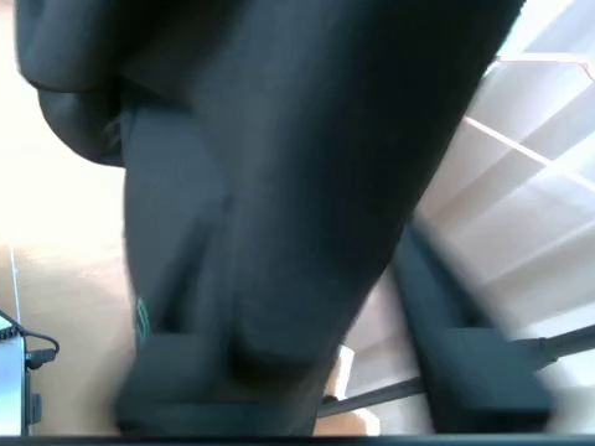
Between the spot at (x=109, y=191) and the spot at (x=558, y=305), the one closer to the camera is the spot at (x=558, y=305).
Along the camera's viewing axis, the spot at (x=87, y=345) is 97.0 cm out.
From the viewpoint of this photo, the spot at (x=27, y=169) is 112.2 cm away.
Between the spot at (x=24, y=190) and the spot at (x=586, y=291), the one closer to the camera is the spot at (x=586, y=291).
Straight-line distance, the spot at (x=558, y=305) to the spot at (x=27, y=169): 132.3 cm.
The estimated depth of the spot at (x=558, y=205) from the camera is 65.2 cm.
